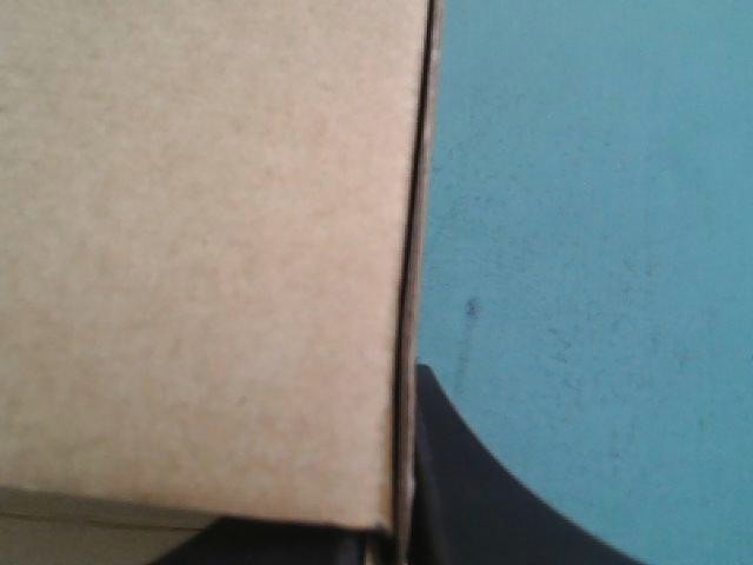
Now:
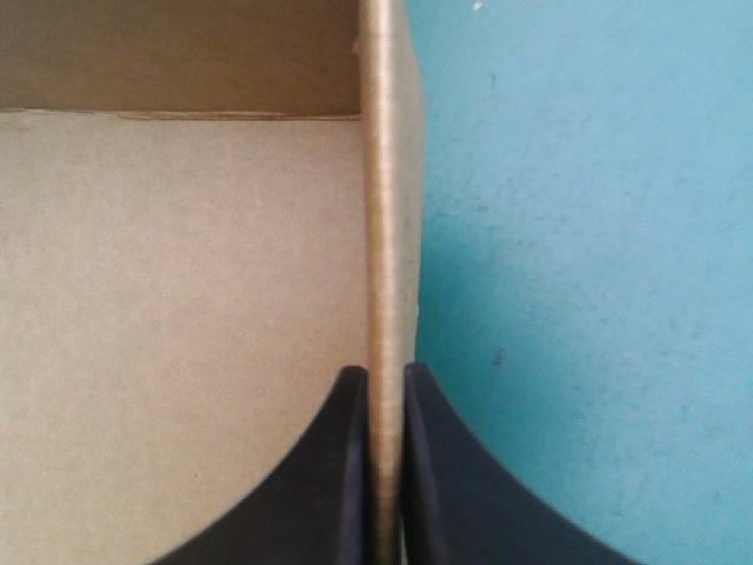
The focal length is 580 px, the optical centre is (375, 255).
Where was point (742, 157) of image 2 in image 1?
[653, 126]
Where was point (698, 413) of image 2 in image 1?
[667, 344]
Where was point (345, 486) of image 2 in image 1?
on the gripper
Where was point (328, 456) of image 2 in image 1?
on the gripper
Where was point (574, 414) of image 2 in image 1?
[555, 357]
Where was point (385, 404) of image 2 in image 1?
moved
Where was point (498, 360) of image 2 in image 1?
[472, 310]
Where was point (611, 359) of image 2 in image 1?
[579, 300]
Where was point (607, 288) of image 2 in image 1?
[564, 236]
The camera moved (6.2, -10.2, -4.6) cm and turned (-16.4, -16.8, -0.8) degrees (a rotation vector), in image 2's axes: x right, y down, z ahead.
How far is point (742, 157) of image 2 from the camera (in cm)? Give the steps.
Match in image 1: (653, 126)
Lens distortion: small
Corrected for the turn = (653, 126) rotated by (16.4, 16.8, 0.8) degrees = (972, -119)
Shift in y = -119 - 157 = -276 px
Pixels from centre = -119 - 255 = -374 px
Depth = (focal length * move down - pixels from centre * move ahead) / shift = (580 * (-10.2) - (-374) * (-4.6)) / (-276) = (-5916 - 1720.4) / (-276) = -7636.4 / (-276) = 27.7 cm
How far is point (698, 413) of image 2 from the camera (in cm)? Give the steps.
Match in image 1: (667, 344)
Lens distortion: small
Corrected for the turn = (667, 344) rotated by (16.4, 16.8, 0.8) degrees = (924, 183)
Shift in y = 183 - 413 = -230 px
Pixels from centre = 183 - 255 = -72 px
Depth = (focal length * move down - pixels from centre * move ahead) / shift = (580 * (-10.2) - (-72) * (-4.6)) / (-230) = (-5916 - 331.2) / (-230) = -6247.2 / (-230) = 27.2 cm
